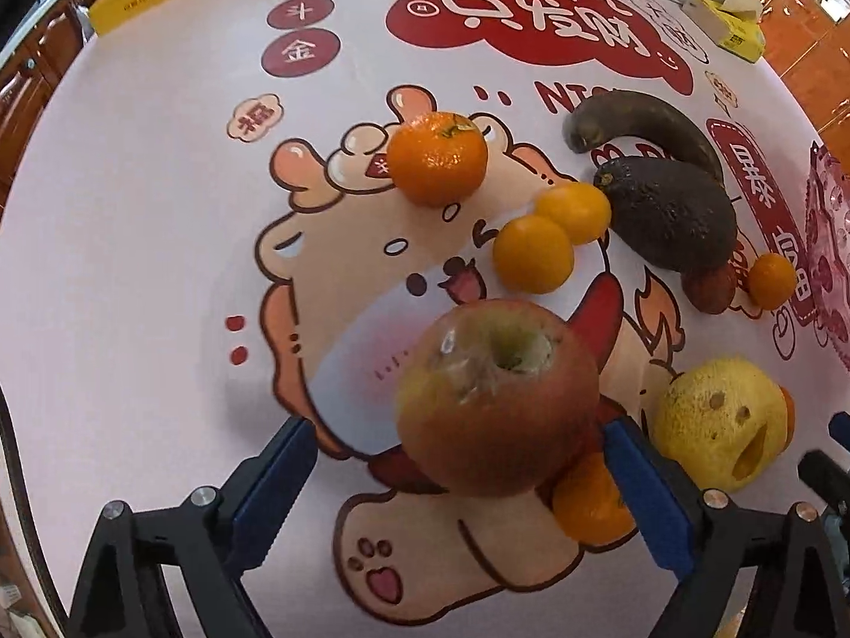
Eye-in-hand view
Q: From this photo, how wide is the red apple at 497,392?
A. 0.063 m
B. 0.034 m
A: A.
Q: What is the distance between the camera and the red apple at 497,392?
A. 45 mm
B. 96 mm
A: B.
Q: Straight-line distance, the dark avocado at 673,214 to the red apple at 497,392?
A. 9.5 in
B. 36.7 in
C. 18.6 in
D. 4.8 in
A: D.
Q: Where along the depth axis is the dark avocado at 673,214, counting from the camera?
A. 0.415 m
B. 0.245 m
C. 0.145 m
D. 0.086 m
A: C.
